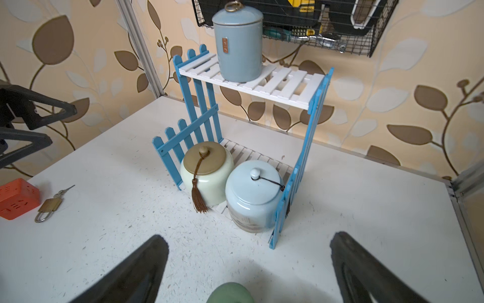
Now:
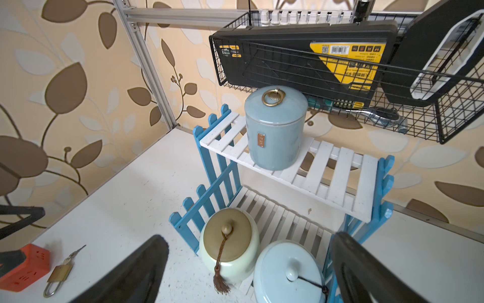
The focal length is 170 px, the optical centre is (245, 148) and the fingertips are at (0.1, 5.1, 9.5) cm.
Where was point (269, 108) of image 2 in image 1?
[230, 13]
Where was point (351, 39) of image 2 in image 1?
out of view
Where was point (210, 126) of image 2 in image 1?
[189, 59]
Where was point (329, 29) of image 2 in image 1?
out of view
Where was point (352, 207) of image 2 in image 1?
[296, 99]
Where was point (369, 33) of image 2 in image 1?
out of view
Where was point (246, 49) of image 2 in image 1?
out of view
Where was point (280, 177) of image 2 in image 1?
[243, 86]
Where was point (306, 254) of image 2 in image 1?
[270, 166]
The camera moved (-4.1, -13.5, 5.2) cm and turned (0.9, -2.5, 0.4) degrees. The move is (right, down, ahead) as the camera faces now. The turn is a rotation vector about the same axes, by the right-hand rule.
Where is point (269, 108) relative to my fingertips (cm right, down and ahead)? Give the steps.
Match in image 1: (230, 13)
Lens distortion: small, but non-square pixels can throw off triangulation
Depth by eye ≈ 19.8 cm
Right of the camera ≈ 2.7 cm
Down from the camera ≈ -4.3 cm
From the fingertips = (right, down, depth) - fingertips = (2.7, -4.3, 19.8) - (0.1, 5.1, 9.5) = (2.6, -9.4, 10.3) cm
If I closed now, would that point be between the fingertips? no
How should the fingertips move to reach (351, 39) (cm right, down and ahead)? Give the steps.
Match in image 1: out of view, so can't triangulate
Depth by eye ≈ 19.4 cm
Right of the camera ≈ 12.0 cm
Down from the camera ≈ -11.5 cm
From the fingertips = (right, down, depth) - fingertips = (12.0, -11.5, 19.4) - (0.1, 5.1, 9.5) = (11.9, -16.6, 9.9) cm
If I closed now, would that point be between the fingertips? no
